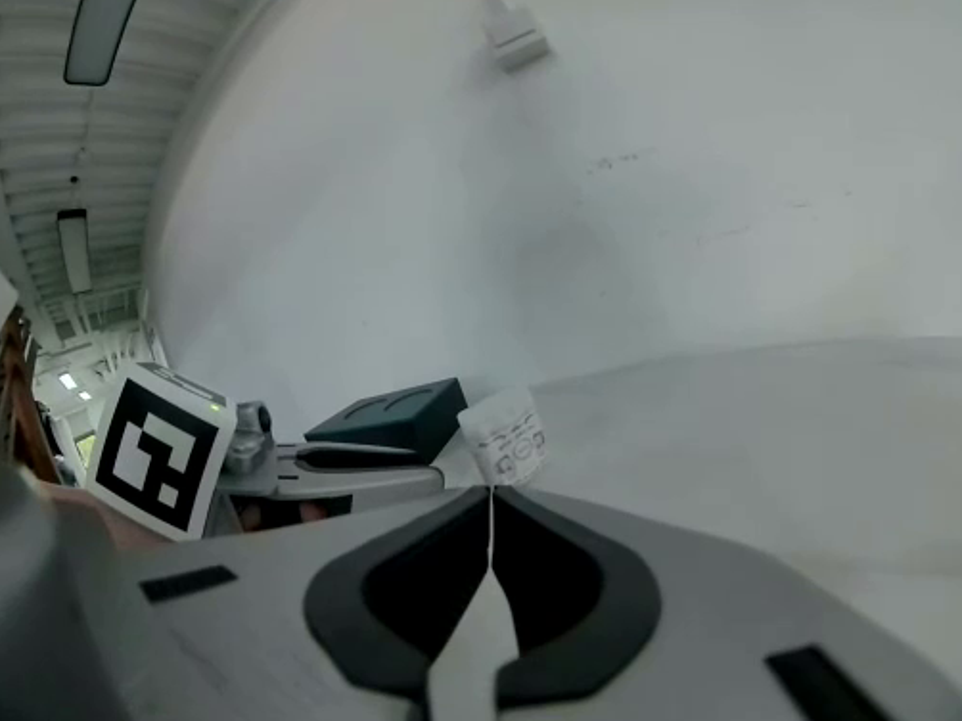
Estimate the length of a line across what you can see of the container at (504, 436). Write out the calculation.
Real size ≈ 7.2 cm
Edge pixels: (472, 454), (544, 425)
Apparent size = √((544 − 472)² + (454 − 425)²) = 78 px
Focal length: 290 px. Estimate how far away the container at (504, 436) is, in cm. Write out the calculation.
Depth = focal length × real size / apparent size = 290 × 7.2 / 78 = 26.8 cm
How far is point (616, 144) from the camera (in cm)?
35.9
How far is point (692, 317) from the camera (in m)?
0.382
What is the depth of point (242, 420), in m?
0.142
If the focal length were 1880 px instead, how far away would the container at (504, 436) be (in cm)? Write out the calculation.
Depth = focal length × real size / apparent size = 1880 × 7.2 / 78 = 173.5 cm
